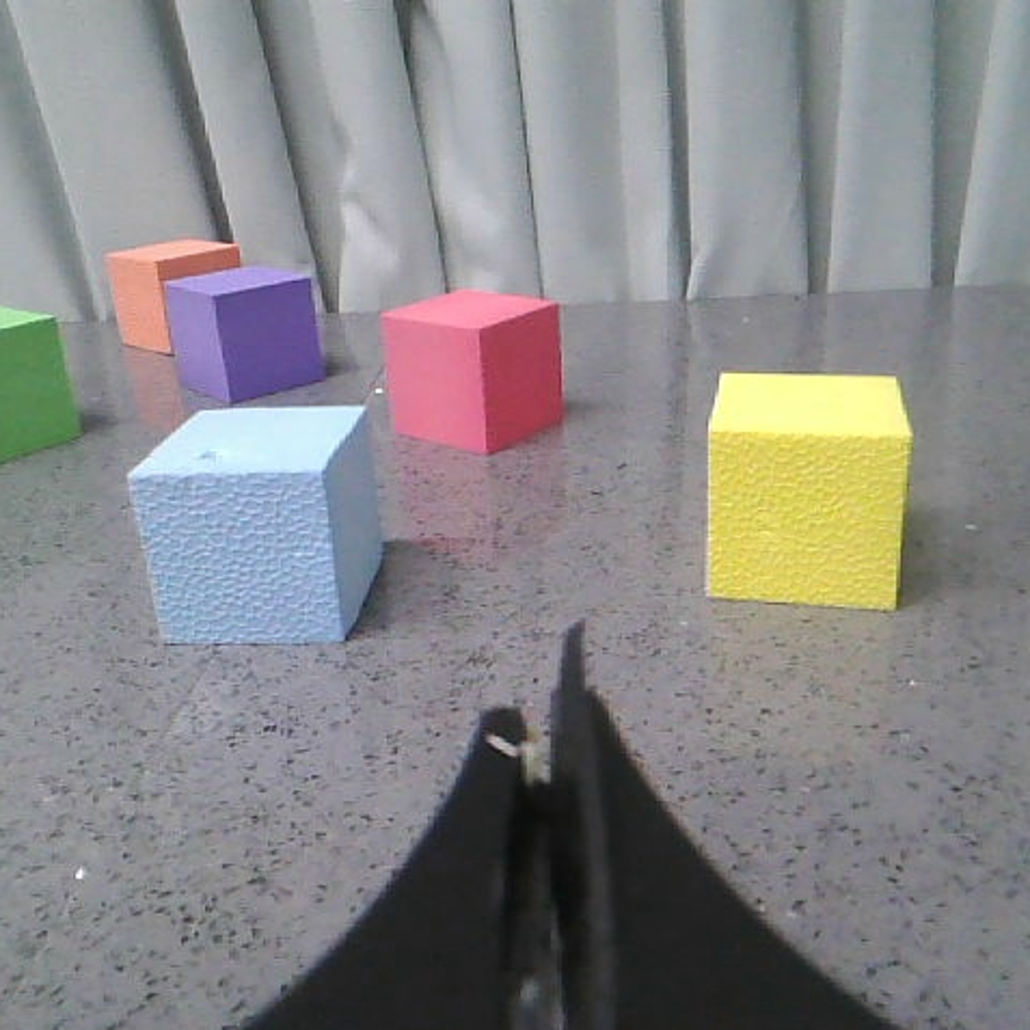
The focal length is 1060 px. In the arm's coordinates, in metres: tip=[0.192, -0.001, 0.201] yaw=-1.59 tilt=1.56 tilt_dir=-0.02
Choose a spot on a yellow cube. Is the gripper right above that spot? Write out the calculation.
Yellow cube: at (806, 491)
Where the gripper would land: below the picture
Gap right in the picture ≈ 0.078 m
Gap up in the picture ≈ 0.211 m
Picture right, in the arm's axes = (cos(yaw), sin(yaw)) = (cos(-1.59), sin(-1.59)) = (-0.019, -1.000)
Picture up, in the arm's axes = (-sin(yaw), cos(yaw)) = (1.000, -0.019)
Move = gap right × picture right + gap up × picture up = 0.078 × (-0.019, -1.000) + 0.211 × (1.000, -0.019) = (0.210, -0.082) m
New position = tip + move = (0.192, -0.001) + (0.210, -0.082) = (0.402, -0.083) m
Distance to move = √(0.210² + (-0.082)²) = 0.225 m
Lined up (within 0.02 m)? 0.225 ≥ 0.02, so no
